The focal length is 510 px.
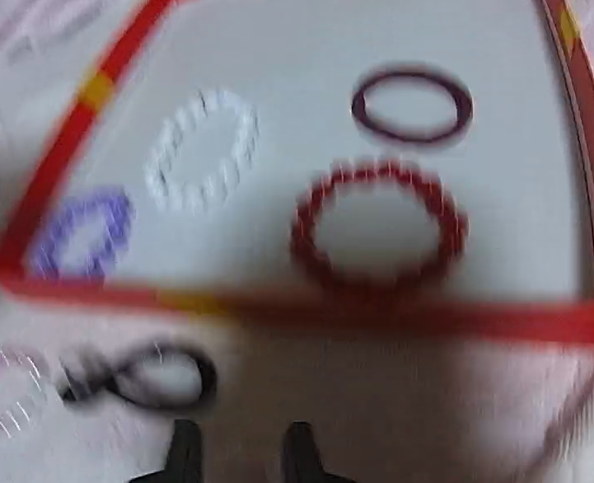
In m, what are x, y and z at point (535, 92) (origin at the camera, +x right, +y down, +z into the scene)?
(0.106, -0.068, 0.201)

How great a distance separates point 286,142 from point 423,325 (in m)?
0.11

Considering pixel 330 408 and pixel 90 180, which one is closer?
pixel 330 408

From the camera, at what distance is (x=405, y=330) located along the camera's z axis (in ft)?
0.50

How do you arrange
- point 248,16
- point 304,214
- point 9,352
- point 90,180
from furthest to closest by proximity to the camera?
point 248,16, point 90,180, point 9,352, point 304,214

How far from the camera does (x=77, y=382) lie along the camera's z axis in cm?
19.8

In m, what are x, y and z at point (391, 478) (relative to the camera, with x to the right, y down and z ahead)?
(0.030, 0.070, 0.139)

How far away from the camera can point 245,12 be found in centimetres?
31.2

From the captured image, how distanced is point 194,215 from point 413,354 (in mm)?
114

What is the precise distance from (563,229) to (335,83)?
12.9 cm

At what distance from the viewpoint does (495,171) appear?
18.5cm

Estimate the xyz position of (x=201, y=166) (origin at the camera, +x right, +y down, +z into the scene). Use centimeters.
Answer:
(-4.5, -3.6, 23.7)

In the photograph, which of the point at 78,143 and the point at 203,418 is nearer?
the point at 203,418

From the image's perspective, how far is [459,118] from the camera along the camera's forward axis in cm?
20.3

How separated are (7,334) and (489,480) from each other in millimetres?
237

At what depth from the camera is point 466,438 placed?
0.14 meters

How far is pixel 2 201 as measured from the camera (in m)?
0.31

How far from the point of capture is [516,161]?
185 millimetres

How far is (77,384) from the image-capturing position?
197 mm

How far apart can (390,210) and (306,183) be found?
3.9cm

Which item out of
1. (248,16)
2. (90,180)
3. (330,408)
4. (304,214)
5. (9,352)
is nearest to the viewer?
(330,408)

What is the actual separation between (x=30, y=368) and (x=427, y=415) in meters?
0.18

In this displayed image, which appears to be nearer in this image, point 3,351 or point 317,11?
point 3,351
